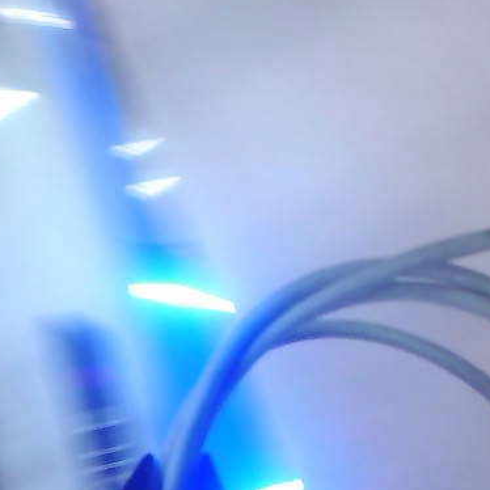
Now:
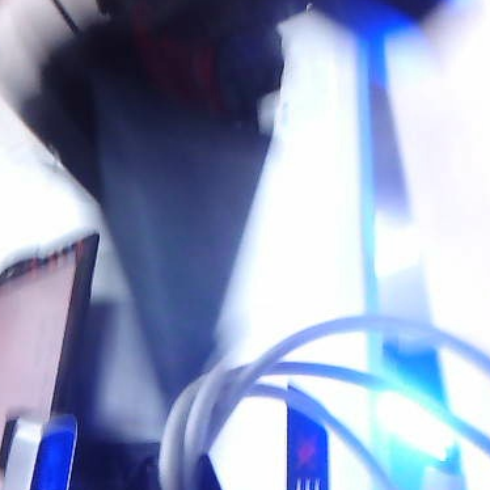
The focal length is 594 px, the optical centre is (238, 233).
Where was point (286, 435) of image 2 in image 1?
[68, 362]
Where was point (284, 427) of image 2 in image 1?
[65, 354]
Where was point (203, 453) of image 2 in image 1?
on the gripper
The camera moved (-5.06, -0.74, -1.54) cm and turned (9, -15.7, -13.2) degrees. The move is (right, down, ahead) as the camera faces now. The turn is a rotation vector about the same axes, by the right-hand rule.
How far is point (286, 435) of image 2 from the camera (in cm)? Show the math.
In image 1: (68, 362)
Lens distortion: small
With the camera's turn undone = (68, 362) rotated by (-9, 15.7, 13.2) degrees = (195, 431)
Parallax in x = 195 − 286 = -91 px
Pixels from centre = 195 − 238 = -43 px
Depth = (focal length × move right − pixels from centre × move ahead) ÷ parallax = (594 × (-5.06) − (-43) × (-1.54)) ÷ (-91) = (-3005.64 − 66.22) ÷ (-91) = -3071.86 ÷ (-91) = 33.8 cm
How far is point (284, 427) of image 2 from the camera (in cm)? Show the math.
In image 1: (65, 354)
Lens distortion: small
With the camera's turn undone = (65, 354) rotated by (-9, 15.7, 13.2) degrees = (195, 422)
Parallax in x = 195 − 284 = -89 px
Pixels from centre = 195 − 238 = -43 px
Depth = (focal length × move right − pixels from centre × move ahead) ÷ parallax = (594 × (-5.06) − (-43) × (-1.54)) ÷ (-89) = (-3005.64 − 66.22) ÷ (-89) = -3071.86 ÷ (-89) = 34.5 cm
